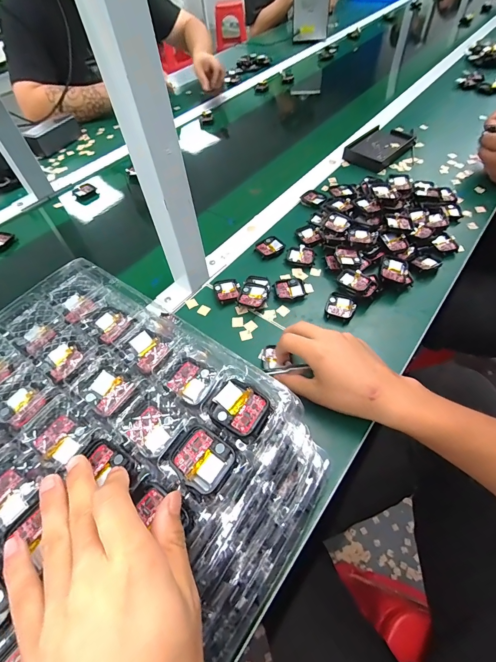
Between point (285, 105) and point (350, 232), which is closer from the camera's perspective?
point (350, 232)

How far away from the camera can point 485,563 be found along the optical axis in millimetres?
397

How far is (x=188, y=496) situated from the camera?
8.72 inches

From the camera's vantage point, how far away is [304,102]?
1582 millimetres

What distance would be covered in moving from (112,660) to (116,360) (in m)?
0.202

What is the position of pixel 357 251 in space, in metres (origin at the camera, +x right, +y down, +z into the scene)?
(0.167, -0.121, 0.487)

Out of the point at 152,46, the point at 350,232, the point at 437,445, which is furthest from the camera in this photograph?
the point at 350,232

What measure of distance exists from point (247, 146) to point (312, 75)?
366 mm

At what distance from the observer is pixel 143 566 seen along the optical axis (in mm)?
165

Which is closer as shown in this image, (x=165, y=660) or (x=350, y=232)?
(x=165, y=660)

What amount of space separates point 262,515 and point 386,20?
1.873m

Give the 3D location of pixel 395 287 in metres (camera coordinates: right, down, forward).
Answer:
(0.218, -0.064, 0.472)

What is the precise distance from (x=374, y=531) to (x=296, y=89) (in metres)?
1.535

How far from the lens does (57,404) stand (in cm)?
27.1

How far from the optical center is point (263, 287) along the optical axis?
46.7cm

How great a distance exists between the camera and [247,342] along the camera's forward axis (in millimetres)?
430

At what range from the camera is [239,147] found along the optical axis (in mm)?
1394

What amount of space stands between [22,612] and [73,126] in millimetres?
938

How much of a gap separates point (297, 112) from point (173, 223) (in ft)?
5.151

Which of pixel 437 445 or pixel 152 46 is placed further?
pixel 437 445

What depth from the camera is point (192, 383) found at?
0.280 metres

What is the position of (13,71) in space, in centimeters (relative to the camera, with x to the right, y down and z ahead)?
(-62.0, -68.6, 84.6)

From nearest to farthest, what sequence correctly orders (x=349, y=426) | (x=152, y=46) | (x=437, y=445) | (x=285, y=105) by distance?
(x=152, y=46) → (x=437, y=445) → (x=349, y=426) → (x=285, y=105)
